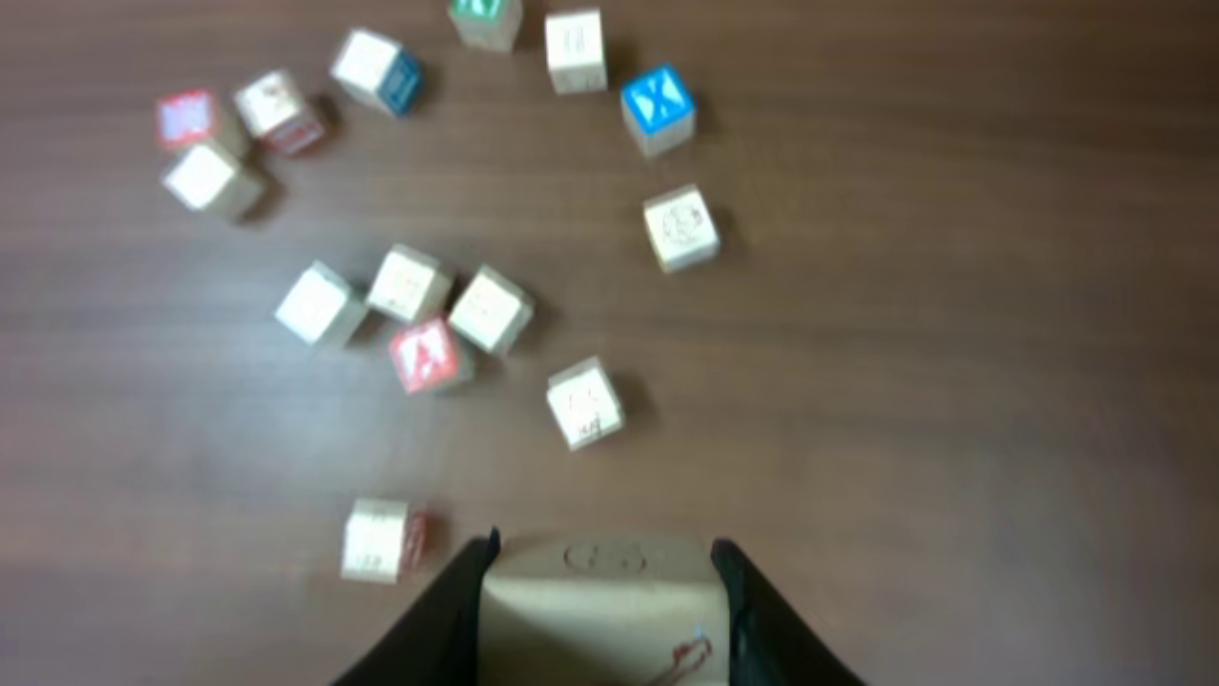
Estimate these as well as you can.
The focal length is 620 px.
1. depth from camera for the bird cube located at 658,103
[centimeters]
32.7 centimetres.
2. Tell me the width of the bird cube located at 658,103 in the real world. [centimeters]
3.5 centimetres.
